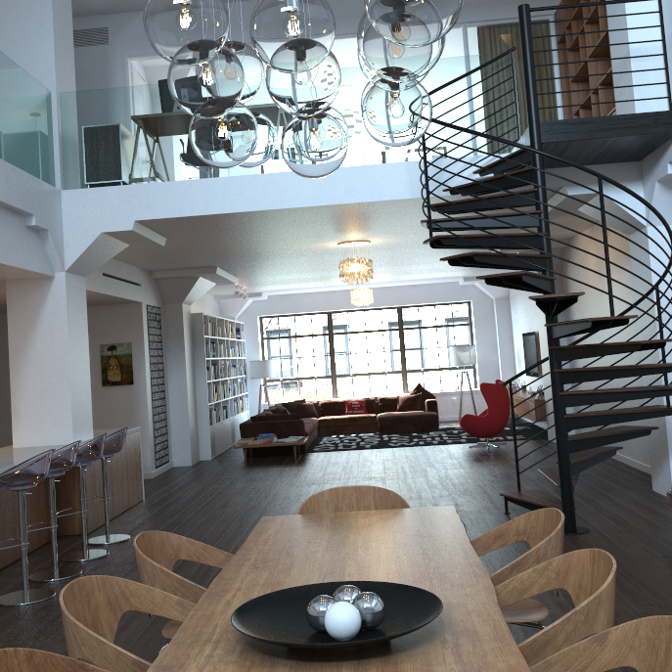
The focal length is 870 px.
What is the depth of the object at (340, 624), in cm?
233.7
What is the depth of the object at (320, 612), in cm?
242.6
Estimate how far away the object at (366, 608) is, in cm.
240.8
